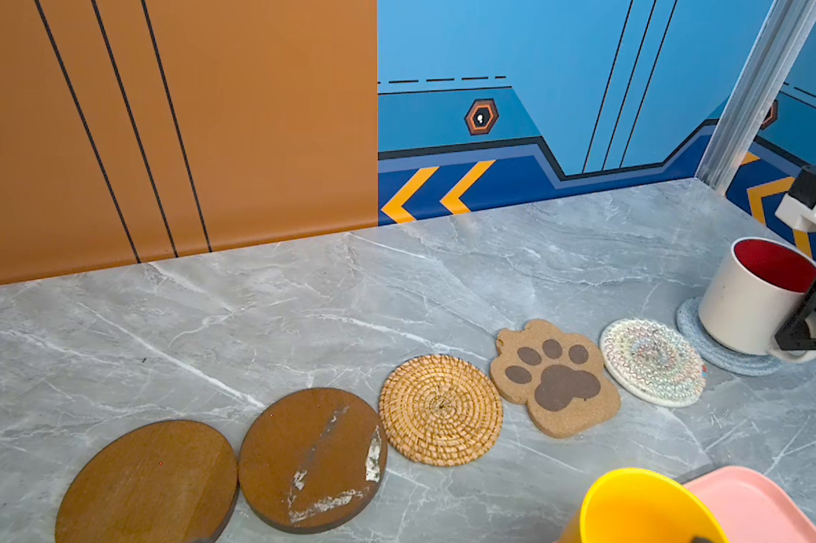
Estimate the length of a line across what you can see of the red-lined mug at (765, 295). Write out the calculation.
Physical size ≈ 11.1 cm
Edges: (754, 354), (776, 241)
Size in pixels = sqrt((776 - 754)^2 + (354 - 241)^2) = 115 px
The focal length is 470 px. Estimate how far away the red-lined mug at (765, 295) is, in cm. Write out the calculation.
Depth = focal length * physical size / size in pixels = 470 * 11.1 / 115 = 45.4 cm
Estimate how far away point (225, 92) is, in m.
0.460
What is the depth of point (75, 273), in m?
0.477
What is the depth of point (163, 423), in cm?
35.9
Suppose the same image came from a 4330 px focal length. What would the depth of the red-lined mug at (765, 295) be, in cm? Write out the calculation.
Depth = focal length * physical size / size in pixels = 4330 * 11.1 / 115 = 417.9 cm
